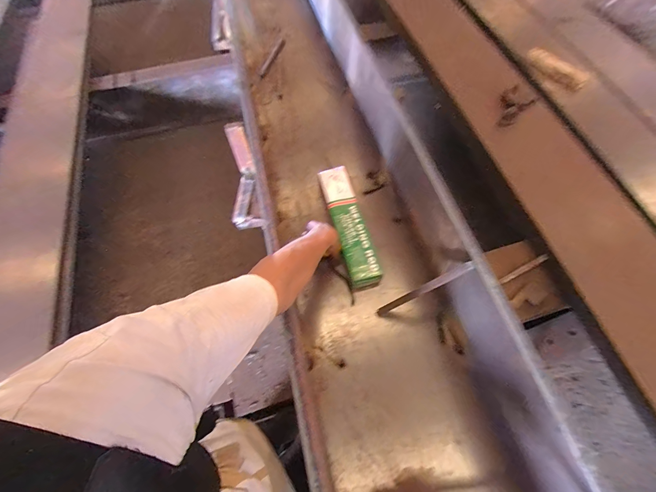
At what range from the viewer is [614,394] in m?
1.380

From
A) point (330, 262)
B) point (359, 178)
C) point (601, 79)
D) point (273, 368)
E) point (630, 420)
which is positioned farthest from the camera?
point (601, 79)

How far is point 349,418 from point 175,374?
50.7cm

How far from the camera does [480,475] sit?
1.958 ft

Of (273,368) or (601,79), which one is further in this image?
(601,79)

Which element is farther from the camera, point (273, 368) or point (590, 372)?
point (590, 372)

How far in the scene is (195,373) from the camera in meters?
0.259

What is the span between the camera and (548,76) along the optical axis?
1933 mm

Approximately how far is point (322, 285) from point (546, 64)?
2.304 meters

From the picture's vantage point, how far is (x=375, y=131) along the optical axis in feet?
3.469

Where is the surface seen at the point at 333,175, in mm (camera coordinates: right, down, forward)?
(15, -207, 874)

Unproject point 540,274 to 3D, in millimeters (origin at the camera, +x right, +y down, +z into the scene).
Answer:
(870, 118, 1212)

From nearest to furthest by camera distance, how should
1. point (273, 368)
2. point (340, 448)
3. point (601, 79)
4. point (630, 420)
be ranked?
point (340, 448) → point (273, 368) → point (630, 420) → point (601, 79)

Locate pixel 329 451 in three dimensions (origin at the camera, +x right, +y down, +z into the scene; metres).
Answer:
(0.004, 0.425, 0.612)

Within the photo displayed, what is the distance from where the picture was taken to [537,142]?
1633mm

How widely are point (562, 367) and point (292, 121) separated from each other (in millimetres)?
1711

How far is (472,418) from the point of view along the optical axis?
24.71 inches

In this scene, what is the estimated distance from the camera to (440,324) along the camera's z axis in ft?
2.399

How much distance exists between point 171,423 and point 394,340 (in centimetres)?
56.4

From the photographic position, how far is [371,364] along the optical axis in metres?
0.682

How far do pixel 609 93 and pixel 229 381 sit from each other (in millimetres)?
2465

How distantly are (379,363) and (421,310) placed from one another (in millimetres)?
174
